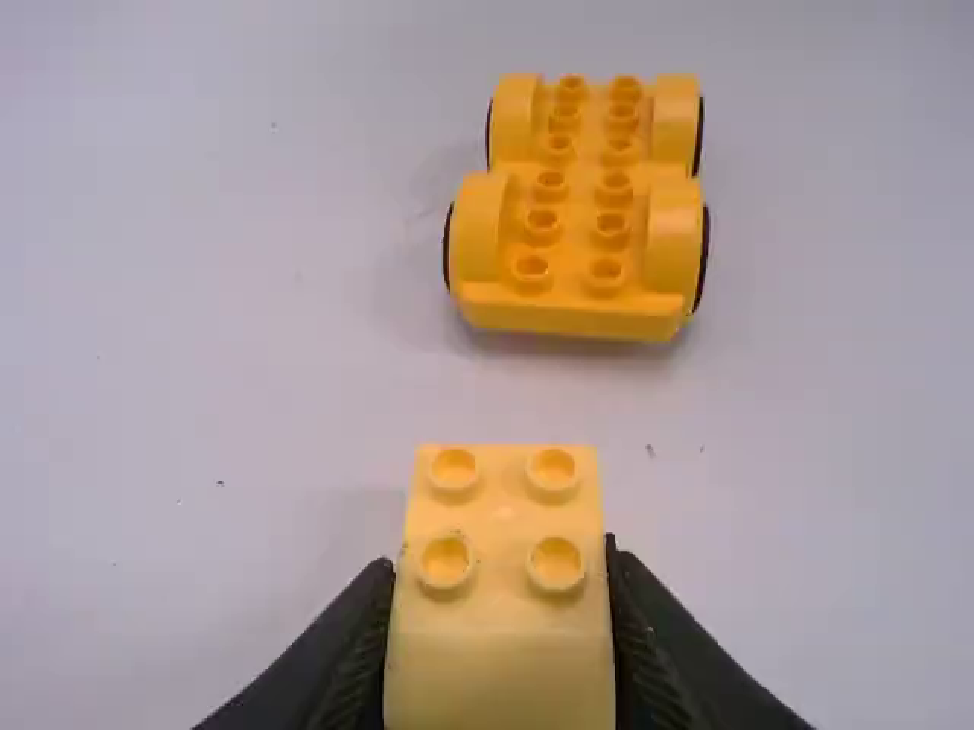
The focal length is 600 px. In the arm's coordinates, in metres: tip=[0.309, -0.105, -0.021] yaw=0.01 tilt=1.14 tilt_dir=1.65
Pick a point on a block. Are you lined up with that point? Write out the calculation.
Block: at (502, 622)
Going straight down, the gripper lands at: (503, 586)
Gap right in the picture ≈ 0.001 m
Gap up in the picture ≈ -0.008 m
Picture right, in the arm's axes = (cos(yaw), sin(yaw)) = (cos(0.01), sin(0.01)) = (1.000, 0.010)
Picture up, in the arm's axes = (-sin(yaw), cos(yaw)) = (-0.010, 1.000)
Move = gap right · picture right + gap up · picture up = 0.001 · (1.000, 0.010) + (-0.008) · (-0.010, 1.000) = (0.001, -0.008) m
New position = tip + move = (0.309, -0.105) + (0.001, -0.008) = (0.310, -0.113) m
Length of the move = √(0.001² + (-0.008)²) = 0.008 m
Lined up (within 0.02 m)? 0.008 < 0.02, so yes
